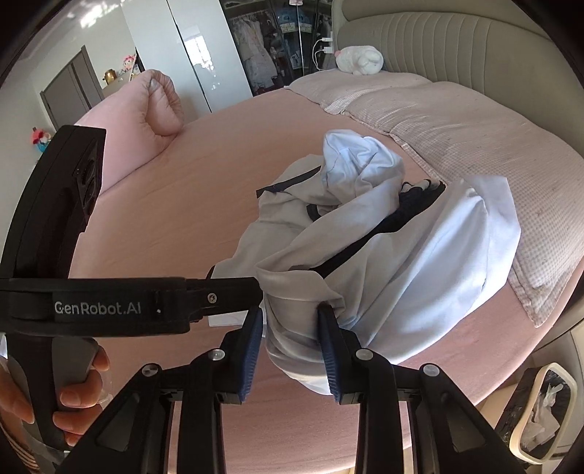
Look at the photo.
Please report the distance between the lens and pixel (324, 434). In cm, please.
Roughly 13.4cm.
Which sits further from the lens, pixel (275, 435) or pixel (199, 97)?
Pixel (199, 97).
Pixel (460, 168) — depth (cm)?
Roughly 24.1cm.
Which is the more faraway one, pixel (266, 62) or pixel (314, 107)?
Pixel (266, 62).
Give the depth of pixel (380, 209) relative to the camera. In cm, please.
Roughly 14.9cm.
For the log: distance between pixel (199, 97) and pixel (314, 107) (cm)?
Roughly 138.2cm.
What's the length of the vector from pixel (266, 62) to pixel (380, 209) (cm)?
Roughly 197.5cm.
